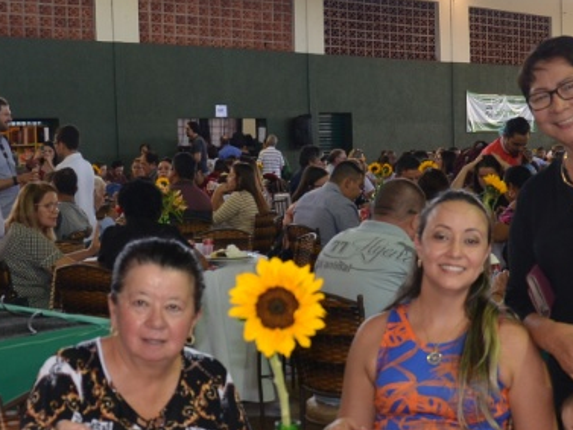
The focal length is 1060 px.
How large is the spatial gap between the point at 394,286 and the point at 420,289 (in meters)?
1.84

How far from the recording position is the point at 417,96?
63.6 feet

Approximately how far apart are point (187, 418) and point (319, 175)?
228 inches

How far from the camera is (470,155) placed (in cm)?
1121

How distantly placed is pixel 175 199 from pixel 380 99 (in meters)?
12.2

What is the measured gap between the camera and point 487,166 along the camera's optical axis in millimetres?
7761

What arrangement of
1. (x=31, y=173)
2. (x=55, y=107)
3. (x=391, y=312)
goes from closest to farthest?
(x=391, y=312) < (x=31, y=173) < (x=55, y=107)

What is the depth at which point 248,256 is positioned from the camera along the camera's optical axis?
6.15 m

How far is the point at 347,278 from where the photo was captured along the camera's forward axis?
445cm

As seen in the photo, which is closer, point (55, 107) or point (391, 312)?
point (391, 312)

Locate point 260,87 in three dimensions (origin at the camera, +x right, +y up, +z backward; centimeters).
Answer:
(-40, 199, -1678)

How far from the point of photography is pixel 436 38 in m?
19.7

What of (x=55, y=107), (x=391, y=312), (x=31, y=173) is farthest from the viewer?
(x=55, y=107)

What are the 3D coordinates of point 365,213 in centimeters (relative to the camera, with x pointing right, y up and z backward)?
(60, 1, -806)

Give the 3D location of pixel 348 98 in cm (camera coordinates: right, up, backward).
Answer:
(107, 198, -1816)

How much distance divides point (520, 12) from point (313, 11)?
18.4 feet

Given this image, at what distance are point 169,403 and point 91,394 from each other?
163 millimetres

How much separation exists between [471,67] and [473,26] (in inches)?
30.3

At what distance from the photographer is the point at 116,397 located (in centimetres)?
222

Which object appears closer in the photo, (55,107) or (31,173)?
(31,173)

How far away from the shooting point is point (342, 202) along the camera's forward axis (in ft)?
22.5

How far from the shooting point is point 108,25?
48.5 ft

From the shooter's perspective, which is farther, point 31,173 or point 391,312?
point 31,173
